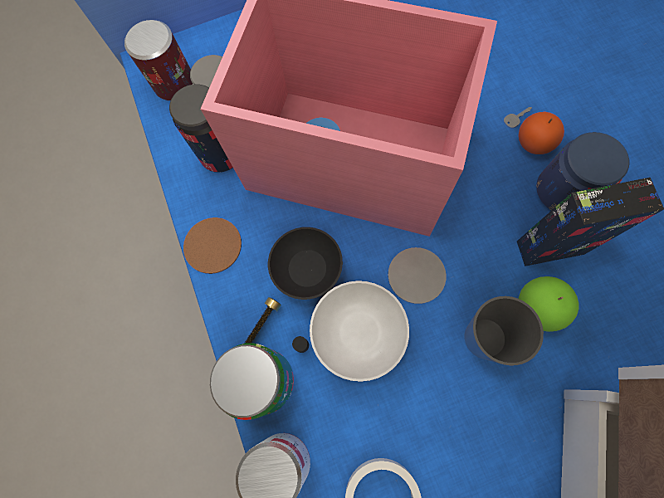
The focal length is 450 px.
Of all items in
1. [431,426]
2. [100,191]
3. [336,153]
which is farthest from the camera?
[100,191]

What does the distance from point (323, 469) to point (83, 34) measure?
6.583 ft

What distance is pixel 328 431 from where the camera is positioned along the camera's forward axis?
606mm

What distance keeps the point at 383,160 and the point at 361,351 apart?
27.8 cm

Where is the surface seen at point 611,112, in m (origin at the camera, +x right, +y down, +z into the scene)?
(0.455, -0.222, 0.726)

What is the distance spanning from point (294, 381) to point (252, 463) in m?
0.144

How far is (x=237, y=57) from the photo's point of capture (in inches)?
21.19

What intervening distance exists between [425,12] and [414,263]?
13.08 inches

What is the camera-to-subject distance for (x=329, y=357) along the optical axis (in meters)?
0.617

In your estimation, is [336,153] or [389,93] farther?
[389,93]

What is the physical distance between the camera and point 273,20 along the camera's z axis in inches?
23.96

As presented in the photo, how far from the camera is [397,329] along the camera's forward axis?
2.049 feet

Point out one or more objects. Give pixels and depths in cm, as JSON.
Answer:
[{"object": "coaster", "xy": [417, 275], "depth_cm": 65.8}, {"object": "jar", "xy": [197, 128], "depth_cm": 60.4}, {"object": "can", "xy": [273, 468], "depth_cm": 49.5}, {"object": "bowl", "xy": [305, 263], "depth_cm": 67.2}]

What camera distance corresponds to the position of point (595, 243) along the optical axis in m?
0.597

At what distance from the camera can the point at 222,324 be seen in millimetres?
655

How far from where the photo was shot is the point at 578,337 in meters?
0.626

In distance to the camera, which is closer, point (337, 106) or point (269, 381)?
point (269, 381)

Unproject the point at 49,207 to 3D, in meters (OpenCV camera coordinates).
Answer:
(-1.031, -0.153, 1.625)
